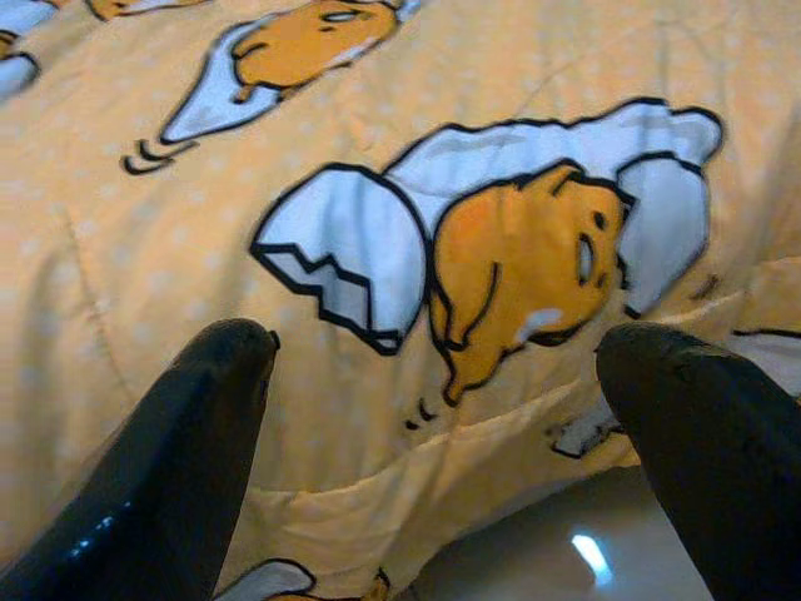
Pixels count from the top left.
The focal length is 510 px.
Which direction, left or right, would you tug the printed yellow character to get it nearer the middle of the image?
Left.

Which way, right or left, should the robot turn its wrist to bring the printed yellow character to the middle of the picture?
Right.

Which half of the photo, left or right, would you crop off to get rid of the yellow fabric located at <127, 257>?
Left.

